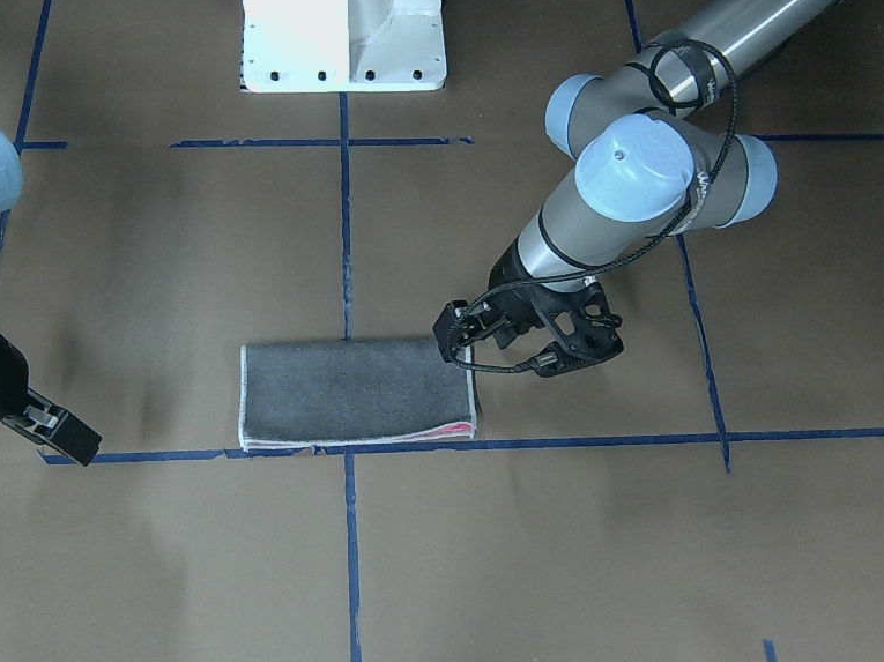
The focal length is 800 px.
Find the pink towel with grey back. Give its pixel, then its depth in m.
(295, 394), 0.846 m
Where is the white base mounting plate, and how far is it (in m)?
(322, 10), 0.999 m
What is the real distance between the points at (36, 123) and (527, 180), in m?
0.610
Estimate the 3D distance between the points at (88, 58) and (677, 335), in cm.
81.3
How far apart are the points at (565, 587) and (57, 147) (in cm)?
77.7
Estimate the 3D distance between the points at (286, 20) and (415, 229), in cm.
35.3
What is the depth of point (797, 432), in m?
0.863
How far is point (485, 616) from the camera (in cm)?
77.3
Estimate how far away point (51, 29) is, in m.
1.053
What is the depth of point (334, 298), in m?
0.908
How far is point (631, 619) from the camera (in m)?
0.778
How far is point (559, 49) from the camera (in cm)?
107.2
